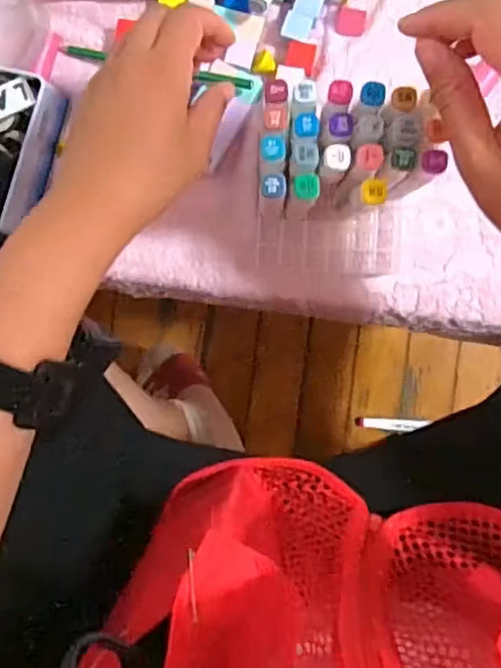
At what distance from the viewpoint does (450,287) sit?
1.640 feet

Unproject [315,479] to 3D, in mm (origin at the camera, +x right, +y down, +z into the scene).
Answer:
(45, 100, 484)

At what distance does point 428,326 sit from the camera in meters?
0.52

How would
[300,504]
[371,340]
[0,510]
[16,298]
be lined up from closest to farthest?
[16,298]
[0,510]
[300,504]
[371,340]

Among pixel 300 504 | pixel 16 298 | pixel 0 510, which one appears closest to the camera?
pixel 16 298

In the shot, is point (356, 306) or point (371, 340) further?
point (371, 340)

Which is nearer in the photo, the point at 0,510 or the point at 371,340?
the point at 0,510

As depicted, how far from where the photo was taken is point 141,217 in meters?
0.33

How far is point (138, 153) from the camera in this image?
0.32m

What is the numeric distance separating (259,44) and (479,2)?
23.6 cm

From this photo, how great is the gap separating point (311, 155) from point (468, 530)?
0.27 meters

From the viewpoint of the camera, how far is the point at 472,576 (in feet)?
1.44

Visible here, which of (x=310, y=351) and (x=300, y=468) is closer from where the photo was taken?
(x=300, y=468)

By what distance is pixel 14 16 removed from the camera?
48.7 cm

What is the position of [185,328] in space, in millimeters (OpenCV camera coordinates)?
(-97, -10, 989)

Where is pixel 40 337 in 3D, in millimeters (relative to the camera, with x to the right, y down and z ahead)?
(-101, 1, 316)

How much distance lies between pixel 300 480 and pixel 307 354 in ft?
1.72

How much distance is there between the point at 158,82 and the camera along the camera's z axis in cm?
32.7

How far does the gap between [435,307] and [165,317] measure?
1.777 feet

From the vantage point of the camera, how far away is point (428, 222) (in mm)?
489

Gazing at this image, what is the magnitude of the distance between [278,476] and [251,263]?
0.506ft

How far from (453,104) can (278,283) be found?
9.45 inches

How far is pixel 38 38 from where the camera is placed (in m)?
0.47
